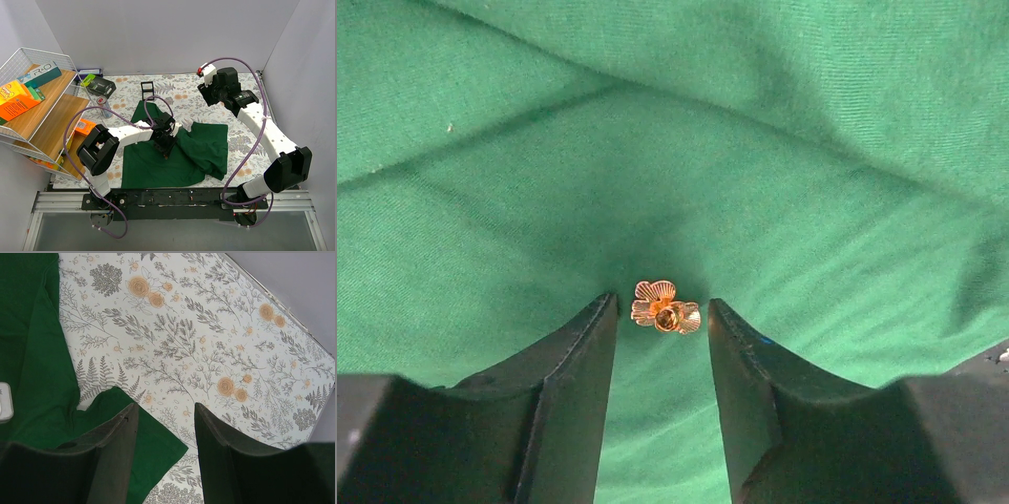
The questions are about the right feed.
Q: How far is it from the fingertips to the small gold flower brooch @ <664, 308>?
A: 0.2cm
